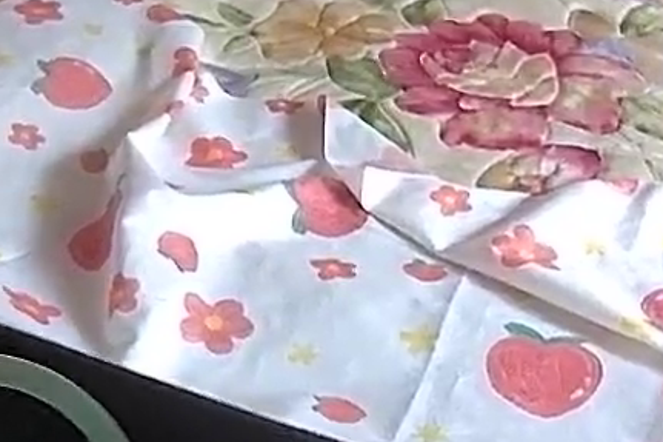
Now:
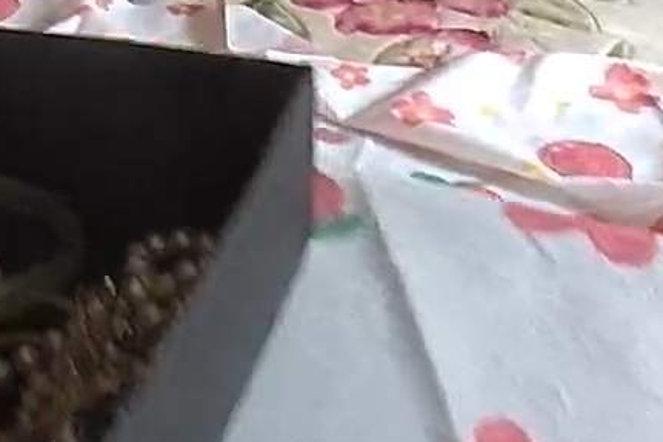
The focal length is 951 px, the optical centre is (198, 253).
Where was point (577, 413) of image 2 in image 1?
out of view
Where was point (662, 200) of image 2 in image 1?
out of view
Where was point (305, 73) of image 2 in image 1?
out of view
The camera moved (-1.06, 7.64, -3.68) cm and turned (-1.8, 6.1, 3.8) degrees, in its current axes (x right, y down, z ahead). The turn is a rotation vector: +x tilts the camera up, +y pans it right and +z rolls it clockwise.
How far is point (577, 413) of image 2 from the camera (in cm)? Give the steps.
Match in image 1: out of view, so can't triangulate
Depth by eye ≈ 20.8 cm
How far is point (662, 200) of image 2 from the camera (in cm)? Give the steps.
Match in image 1: out of view, so can't triangulate
Depth by eye ≈ 60.3 cm
